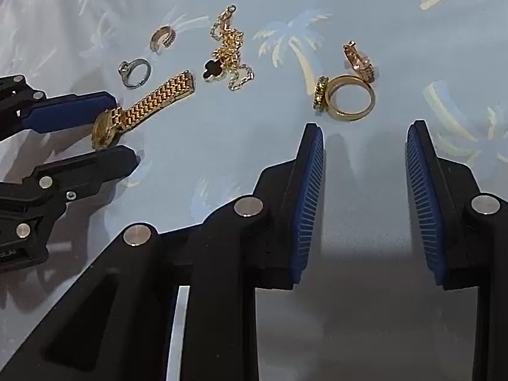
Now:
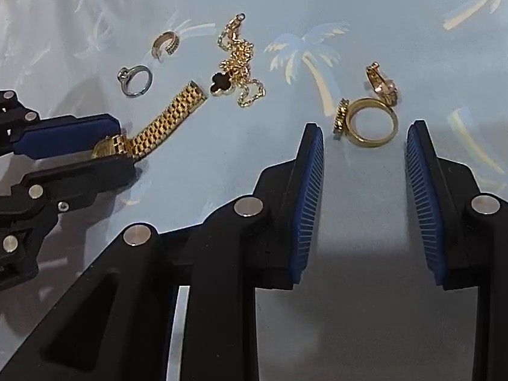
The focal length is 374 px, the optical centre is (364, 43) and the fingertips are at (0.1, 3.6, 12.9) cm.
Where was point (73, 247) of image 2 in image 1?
[77, 231]
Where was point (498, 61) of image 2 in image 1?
[474, 37]
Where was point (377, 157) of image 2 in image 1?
[356, 130]
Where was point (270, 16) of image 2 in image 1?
[260, 8]
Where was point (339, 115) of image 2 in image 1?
[318, 91]
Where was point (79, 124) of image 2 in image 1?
[80, 101]
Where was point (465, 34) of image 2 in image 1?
[442, 13]
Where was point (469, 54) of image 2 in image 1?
[445, 32]
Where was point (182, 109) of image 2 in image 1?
[175, 90]
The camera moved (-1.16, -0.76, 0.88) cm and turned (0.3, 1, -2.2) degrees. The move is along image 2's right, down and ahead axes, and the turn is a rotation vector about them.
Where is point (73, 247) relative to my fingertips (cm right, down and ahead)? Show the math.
Same point in image 1: (77, 231)
Lens distortion: too large to triangulate
Estimated depth: about 11.9 cm
Right of the camera: about -14.2 cm
Down from the camera: about 9.9 cm
From the fingertips = (right, down, depth) - fingertips = (-14.2, 9.9, 11.9) - (0.1, 3.6, 12.9) = (-14.3, 6.3, -1.0) cm
Between the fingers? no
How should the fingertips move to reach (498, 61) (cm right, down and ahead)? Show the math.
Same point in image 1: (474, 37)
Lens distortion: too large to triangulate
Estimated depth: about 14.9 cm
Right of the camera: about 5.6 cm
Down from the camera: about 0.7 cm
From the fingertips = (right, down, depth) - fingertips = (5.6, 0.7, 14.9) - (0.1, 3.6, 12.9) = (5.5, -2.9, 2.0) cm
Between the fingers? no
